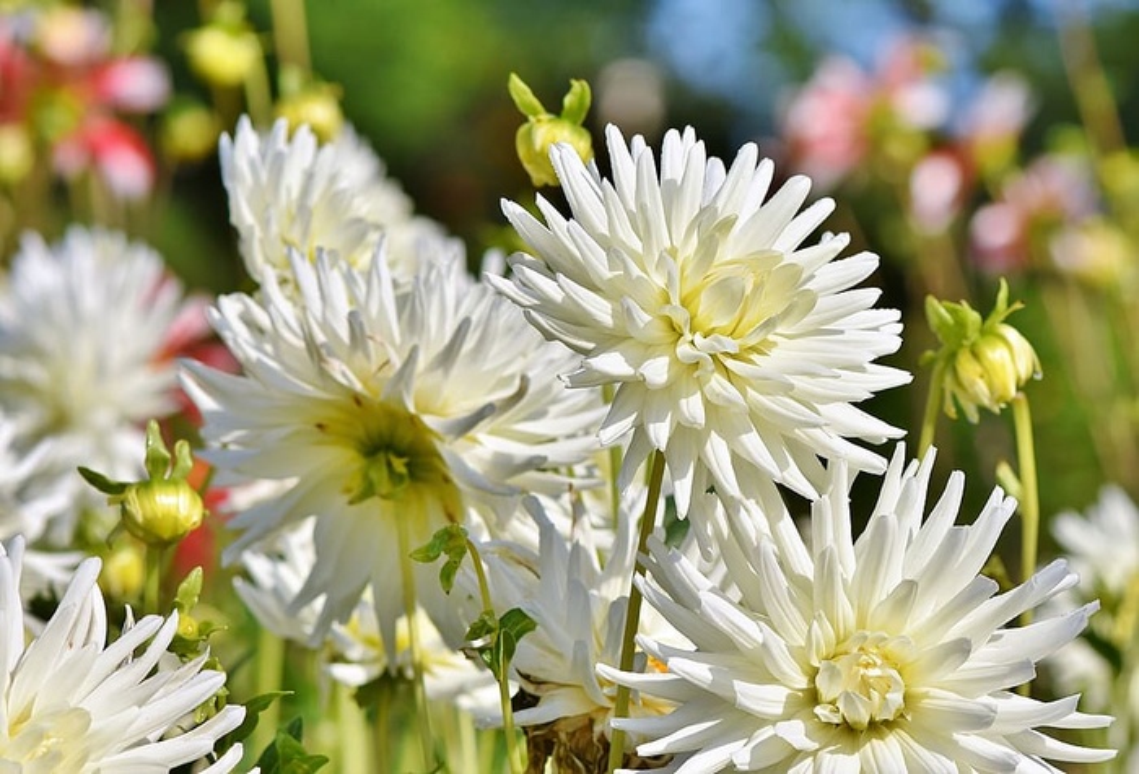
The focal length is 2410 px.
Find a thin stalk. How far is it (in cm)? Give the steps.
Pixel: (1027, 490)
Endpoints: (1022, 392), (1030, 621)
Span in pixels = sqrt((1030 - 1022)^2 + (621 - 392)^2) = 229 px
Real span: about 6.8 cm
Distance from the camera = focal length * real span / span in pixels = 2410 * 6.8 / 229 = 71.6 cm
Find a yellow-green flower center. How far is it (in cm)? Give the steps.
Pixel: (394, 457)
Endpoints: (342, 415), (459, 514)
Span in pixels = sqrt((459 - 342)^2 + (514 - 415)^2) = 153 px
Real span: about 4.7 cm
Distance from the camera = focal length * real span / span in pixels = 2410 * 4.7 / 153 = 74.0 cm
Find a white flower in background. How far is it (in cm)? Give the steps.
Pixel: (384, 420)
Endpoints: (202, 430), (599, 407)
Span in pixels = sqrt((599 - 202)^2 + (430 - 407)^2) = 398 px
Real span: about 11.9 cm
Distance from the camera = focal length * real span / span in pixels = 2410 * 11.9 / 398 = 72.1 cm
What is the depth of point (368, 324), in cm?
71.0
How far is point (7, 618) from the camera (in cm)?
57.0
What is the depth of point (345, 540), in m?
0.74
